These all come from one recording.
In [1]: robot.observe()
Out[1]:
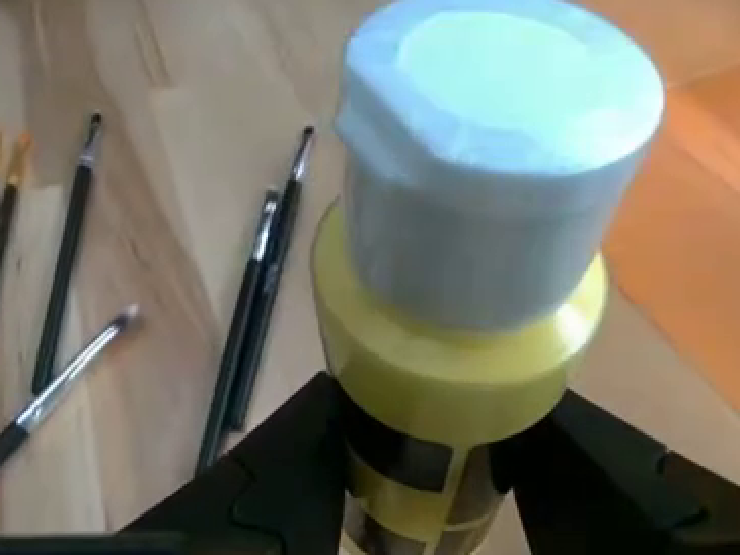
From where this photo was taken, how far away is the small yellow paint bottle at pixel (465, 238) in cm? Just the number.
5.2

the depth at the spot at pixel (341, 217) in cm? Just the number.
6.9

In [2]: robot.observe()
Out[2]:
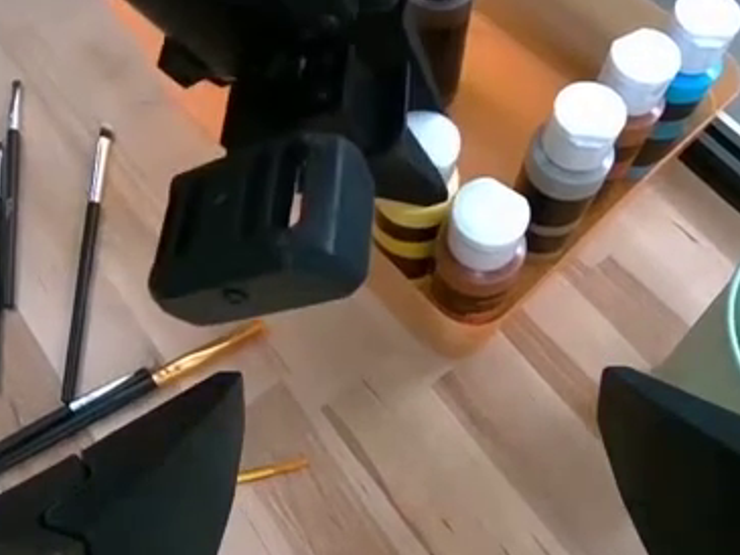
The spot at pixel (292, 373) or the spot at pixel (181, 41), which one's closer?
spot at pixel (181, 41)

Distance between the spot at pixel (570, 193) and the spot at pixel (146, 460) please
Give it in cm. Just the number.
22.6

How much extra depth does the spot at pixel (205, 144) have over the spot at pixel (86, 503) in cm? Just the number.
29.5

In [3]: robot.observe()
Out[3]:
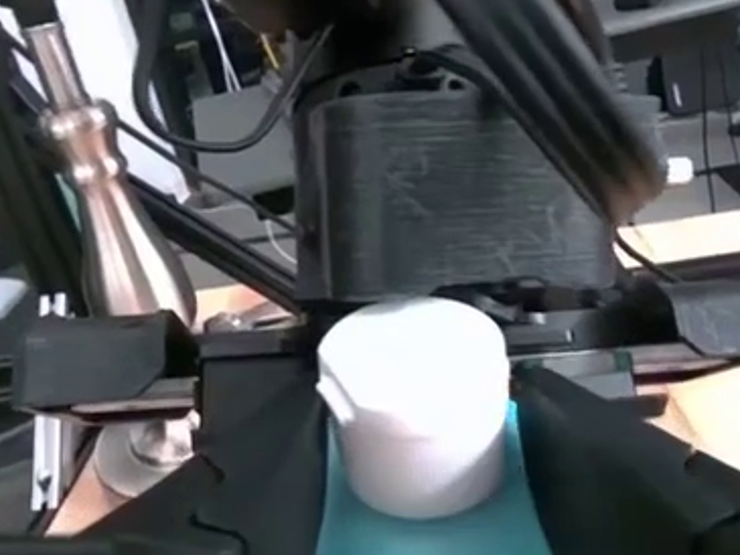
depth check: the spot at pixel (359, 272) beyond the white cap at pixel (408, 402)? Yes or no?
Yes

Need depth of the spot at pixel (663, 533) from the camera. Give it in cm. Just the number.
6.3

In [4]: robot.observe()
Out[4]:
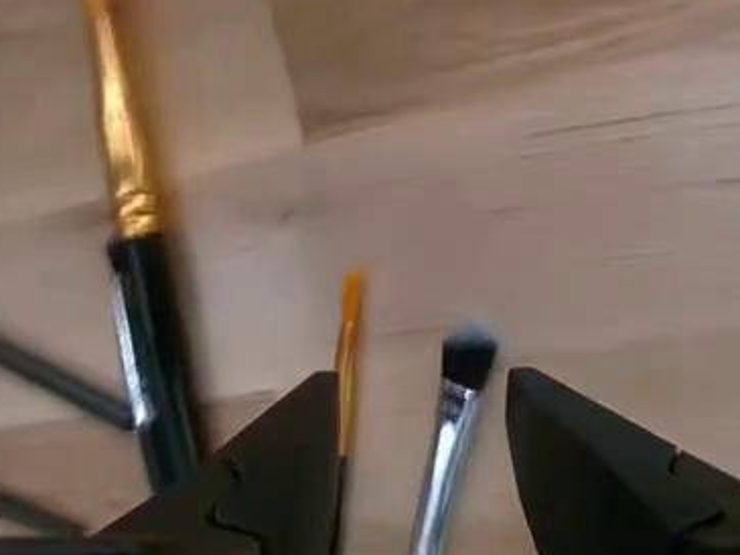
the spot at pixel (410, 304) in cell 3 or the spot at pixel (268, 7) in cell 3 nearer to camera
spot at pixel (410, 304) in cell 3

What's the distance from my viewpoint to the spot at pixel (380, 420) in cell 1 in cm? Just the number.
7.2

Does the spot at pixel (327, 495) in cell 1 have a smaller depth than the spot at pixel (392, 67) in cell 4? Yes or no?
Yes

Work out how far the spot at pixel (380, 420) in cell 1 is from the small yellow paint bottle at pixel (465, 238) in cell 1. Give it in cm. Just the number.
2.8

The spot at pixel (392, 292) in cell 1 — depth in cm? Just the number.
6.0

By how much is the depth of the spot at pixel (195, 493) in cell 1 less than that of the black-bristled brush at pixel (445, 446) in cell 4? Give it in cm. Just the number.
5.7

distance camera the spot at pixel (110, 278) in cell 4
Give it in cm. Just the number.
13.5

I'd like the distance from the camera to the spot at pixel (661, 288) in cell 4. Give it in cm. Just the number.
10.5

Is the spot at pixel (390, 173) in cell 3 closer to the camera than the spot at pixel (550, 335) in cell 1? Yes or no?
No

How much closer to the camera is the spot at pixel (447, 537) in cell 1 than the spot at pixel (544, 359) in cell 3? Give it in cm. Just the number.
6.7

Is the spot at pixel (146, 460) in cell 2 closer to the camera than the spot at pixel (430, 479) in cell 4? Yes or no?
Yes

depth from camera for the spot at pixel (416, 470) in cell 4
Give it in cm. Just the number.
12.6

